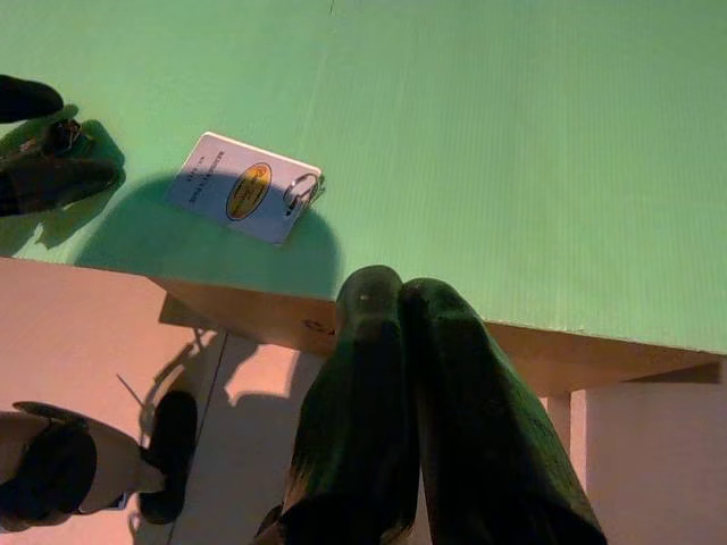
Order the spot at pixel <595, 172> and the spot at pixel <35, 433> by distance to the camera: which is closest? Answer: The spot at pixel <595, 172>.
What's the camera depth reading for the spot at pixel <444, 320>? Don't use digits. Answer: Seventy-five millimetres.
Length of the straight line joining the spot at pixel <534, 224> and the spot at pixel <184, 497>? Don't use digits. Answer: Six hundred twenty-two millimetres.
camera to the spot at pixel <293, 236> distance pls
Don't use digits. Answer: Two hundred fifty millimetres.
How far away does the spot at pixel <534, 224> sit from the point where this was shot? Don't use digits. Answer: Two hundred thirty-nine millimetres.
